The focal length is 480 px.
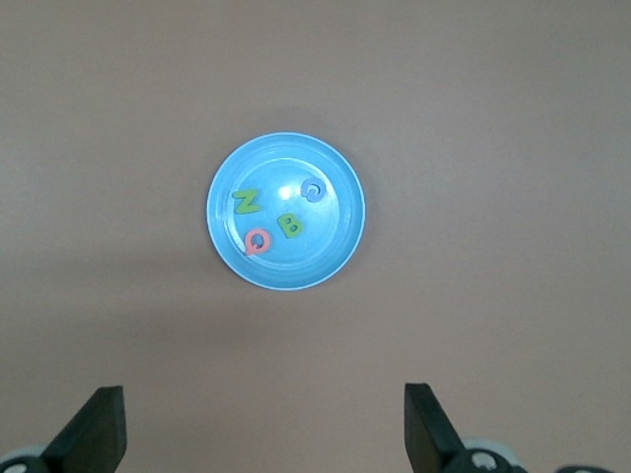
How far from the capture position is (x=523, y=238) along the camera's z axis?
0.634m

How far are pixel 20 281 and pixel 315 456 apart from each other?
45.6cm

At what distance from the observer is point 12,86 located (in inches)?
23.45

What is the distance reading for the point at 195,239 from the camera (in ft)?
2.022

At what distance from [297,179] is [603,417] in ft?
1.691

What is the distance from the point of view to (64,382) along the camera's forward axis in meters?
0.622

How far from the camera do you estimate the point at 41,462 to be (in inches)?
4.11

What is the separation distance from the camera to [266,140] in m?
0.599

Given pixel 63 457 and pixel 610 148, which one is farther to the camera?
pixel 610 148

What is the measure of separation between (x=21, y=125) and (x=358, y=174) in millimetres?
447

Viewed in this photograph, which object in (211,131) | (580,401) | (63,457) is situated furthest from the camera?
(580,401)

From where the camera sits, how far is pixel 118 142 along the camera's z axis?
60.5cm

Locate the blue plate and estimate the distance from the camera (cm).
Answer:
[320, 254], 61.4 cm

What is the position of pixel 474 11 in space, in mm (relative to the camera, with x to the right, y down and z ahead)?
(208, -295, 615)

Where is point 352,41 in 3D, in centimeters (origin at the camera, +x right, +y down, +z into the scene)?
(4.8, -25.5, 61.1)

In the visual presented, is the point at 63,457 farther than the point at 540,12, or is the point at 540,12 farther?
the point at 540,12

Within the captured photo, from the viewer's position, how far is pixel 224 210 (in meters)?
0.602

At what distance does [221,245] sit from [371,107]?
265mm
